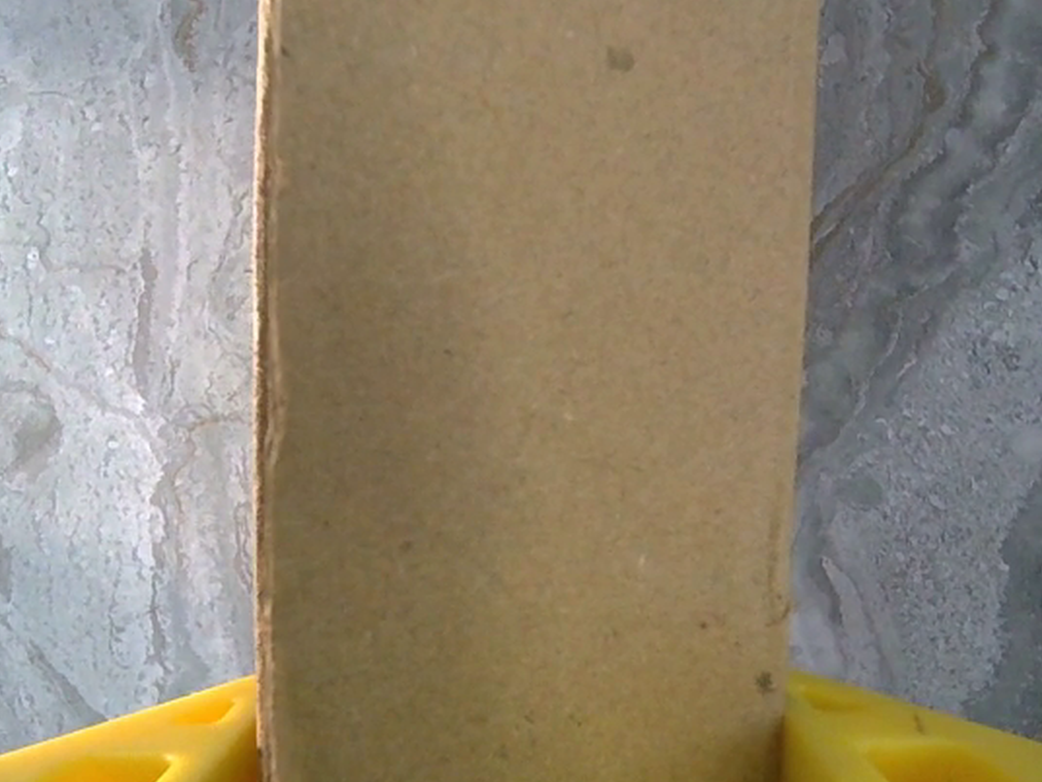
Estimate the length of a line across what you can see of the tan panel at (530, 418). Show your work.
True size ≈ 5.0 cm
Edge pixels: (257, 418), (798, 418)
Size in the image = 798 − 257 = 541 px
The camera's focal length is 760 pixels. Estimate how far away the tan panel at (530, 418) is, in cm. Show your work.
Depth = focal length × true size ÷ size in the image = 760 × 5.0 ÷ 541 = 7.0 cm
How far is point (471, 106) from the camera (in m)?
0.067
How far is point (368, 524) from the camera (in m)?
0.068
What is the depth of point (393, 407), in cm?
6.7
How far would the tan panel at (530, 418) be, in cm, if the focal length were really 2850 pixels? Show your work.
Depth = focal length × true size ÷ size in the image = 2850 × 5.0 ÷ 541 = 26.3 cm
